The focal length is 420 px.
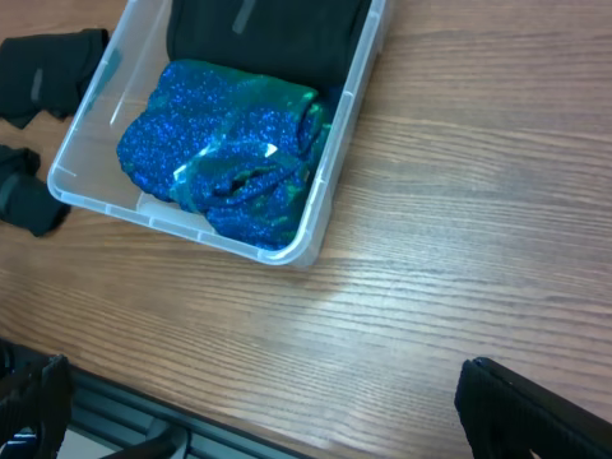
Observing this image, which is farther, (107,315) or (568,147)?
(107,315)

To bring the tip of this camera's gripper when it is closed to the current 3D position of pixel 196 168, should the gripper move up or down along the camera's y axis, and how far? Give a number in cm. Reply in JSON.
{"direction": "up", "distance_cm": 9.1}

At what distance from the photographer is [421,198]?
0.45 m

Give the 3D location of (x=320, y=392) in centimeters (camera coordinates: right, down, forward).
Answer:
(1.4, 16.1, 41.4)

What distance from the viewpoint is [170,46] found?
1.522ft

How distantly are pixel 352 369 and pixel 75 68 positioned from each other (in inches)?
21.62

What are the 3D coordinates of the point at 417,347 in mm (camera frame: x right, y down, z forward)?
(106, 113, 409)

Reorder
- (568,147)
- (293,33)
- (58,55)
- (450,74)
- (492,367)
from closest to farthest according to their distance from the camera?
1. (492,367)
2. (293,33)
3. (568,147)
4. (450,74)
5. (58,55)

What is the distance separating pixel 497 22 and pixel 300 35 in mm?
241

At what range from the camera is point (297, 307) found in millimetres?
442

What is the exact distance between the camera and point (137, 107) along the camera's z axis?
0.47 m

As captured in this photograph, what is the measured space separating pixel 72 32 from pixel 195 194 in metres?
0.48

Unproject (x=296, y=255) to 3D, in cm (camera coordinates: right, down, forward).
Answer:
(-0.8, 2.0, 32.3)

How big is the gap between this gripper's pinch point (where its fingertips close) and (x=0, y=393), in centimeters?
5.2

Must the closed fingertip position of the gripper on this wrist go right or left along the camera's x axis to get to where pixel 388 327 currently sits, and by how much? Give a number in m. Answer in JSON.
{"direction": "right", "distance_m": 0.090}

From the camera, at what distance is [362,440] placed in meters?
0.40

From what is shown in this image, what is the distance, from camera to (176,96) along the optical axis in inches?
16.74

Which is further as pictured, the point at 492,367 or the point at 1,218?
the point at 1,218

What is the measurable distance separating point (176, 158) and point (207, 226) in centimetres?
9.8

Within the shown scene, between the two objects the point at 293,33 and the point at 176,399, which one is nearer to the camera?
the point at 293,33

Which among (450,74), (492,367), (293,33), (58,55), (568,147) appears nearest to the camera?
(492,367)

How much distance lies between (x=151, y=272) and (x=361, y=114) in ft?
1.03

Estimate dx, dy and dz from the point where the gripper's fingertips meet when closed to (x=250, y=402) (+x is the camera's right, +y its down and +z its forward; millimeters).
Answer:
(-48, 144, 330)

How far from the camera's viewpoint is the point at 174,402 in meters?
0.44

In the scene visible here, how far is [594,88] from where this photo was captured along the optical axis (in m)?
0.45

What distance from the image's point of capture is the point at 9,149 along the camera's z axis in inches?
21.43

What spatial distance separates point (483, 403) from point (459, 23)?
0.51m
